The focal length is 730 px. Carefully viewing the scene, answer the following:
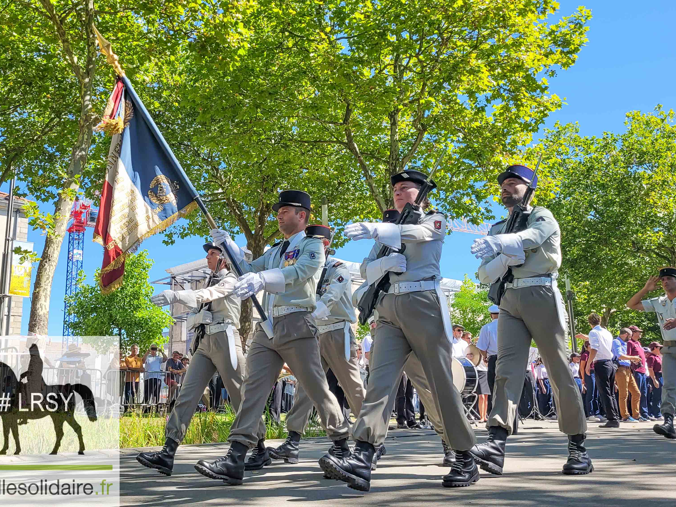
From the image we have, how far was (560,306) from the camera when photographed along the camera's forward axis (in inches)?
232

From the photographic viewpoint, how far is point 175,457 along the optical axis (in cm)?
786

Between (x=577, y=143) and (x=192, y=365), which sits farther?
(x=577, y=143)

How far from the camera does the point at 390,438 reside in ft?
34.4

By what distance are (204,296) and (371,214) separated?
17.0 m

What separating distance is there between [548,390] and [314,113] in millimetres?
8560

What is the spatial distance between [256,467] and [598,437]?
5607mm

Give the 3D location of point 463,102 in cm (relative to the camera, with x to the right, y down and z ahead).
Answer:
(302, -361, 1760)

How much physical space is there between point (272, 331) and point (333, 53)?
11.7 metres

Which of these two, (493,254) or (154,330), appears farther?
(154,330)

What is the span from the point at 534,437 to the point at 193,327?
535 centimetres

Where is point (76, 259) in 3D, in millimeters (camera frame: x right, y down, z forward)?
(-27852, 678, 77593)

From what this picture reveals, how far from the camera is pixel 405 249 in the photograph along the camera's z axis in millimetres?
5581

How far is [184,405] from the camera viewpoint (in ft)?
21.6

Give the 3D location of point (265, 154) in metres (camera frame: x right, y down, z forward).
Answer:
(-1.95, -2.66, 19.56)

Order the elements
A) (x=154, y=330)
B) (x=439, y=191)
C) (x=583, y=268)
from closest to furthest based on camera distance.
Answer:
(x=439, y=191)
(x=583, y=268)
(x=154, y=330)

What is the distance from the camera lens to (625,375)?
14903 mm

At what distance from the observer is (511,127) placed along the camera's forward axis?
1787 centimetres

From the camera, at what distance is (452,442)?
209 inches

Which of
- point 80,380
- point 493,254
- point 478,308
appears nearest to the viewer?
point 493,254

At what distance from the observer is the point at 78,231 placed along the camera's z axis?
246ft

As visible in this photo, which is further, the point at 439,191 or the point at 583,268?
the point at 583,268

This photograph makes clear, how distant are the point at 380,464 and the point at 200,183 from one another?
55.2ft
